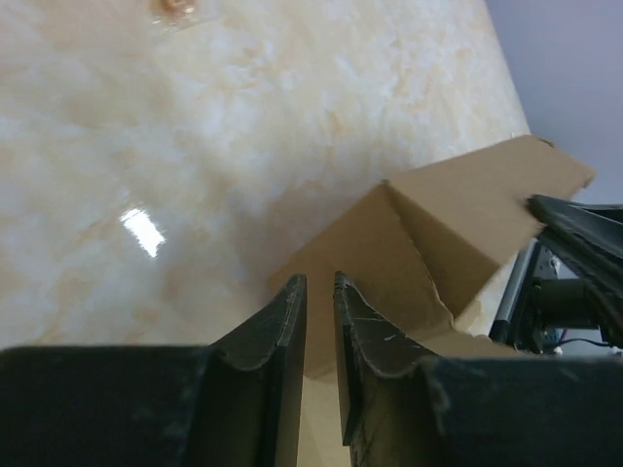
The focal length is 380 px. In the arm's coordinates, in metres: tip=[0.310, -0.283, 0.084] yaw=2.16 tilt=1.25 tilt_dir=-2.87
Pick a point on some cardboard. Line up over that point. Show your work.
Cardboard: at (422, 242)
Going straight down, the gripper lands at: (230, 295)
Gap right in the picture: about 0.011 m
Gap up in the picture: about 0.011 m
Picture right, in the arm's axes = (cos(yaw), sin(yaw)) = (cos(2.16), sin(2.16)) = (-0.556, 0.831)
Picture up, in the arm's axes = (-sin(yaw), cos(yaw)) = (-0.831, -0.556)
Move = gap right * picture right + gap up * picture up = 0.011 * (-0.556, 0.831) + 0.011 * (-0.831, -0.556) = (-0.015, 0.003) m
Goal = tip + move = (0.310, -0.283) + (-0.015, 0.003) = (0.295, -0.280) m
Length of the move = sqrt((-0.015)^2 + 0.003^2) = 0.015 m
Lined up already (within 0.02 m)? 0.015 < 0.02, so yes
